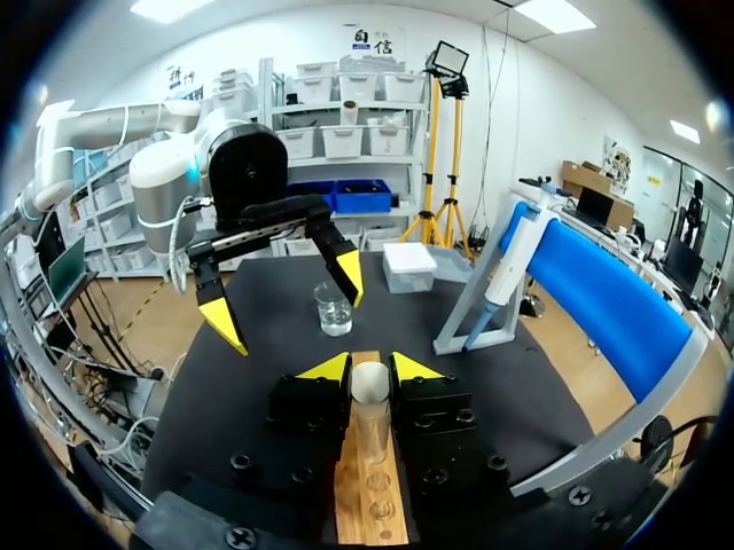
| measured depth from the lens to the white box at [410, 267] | 20.4 inches |
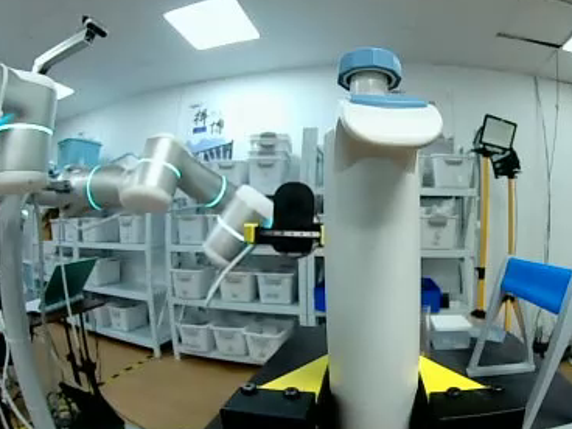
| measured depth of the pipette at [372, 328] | 3.1 inches |
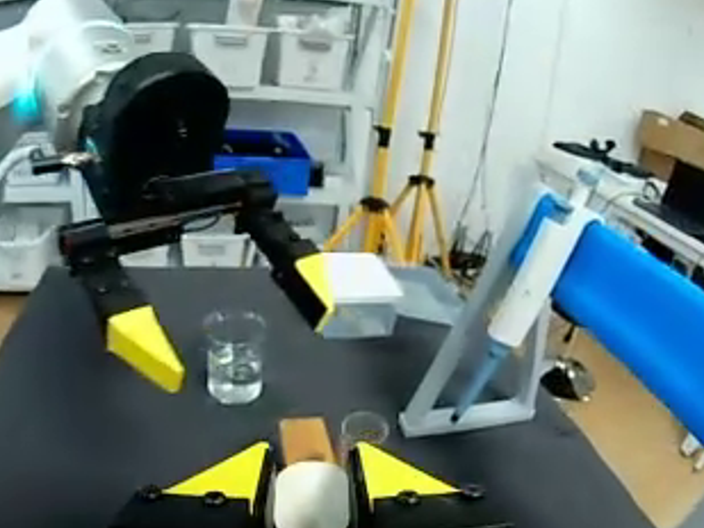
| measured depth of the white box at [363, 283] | 25.2 inches |
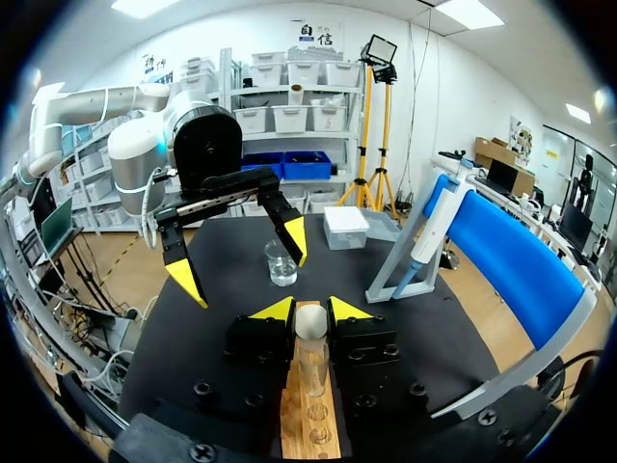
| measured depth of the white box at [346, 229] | 20.1 inches |
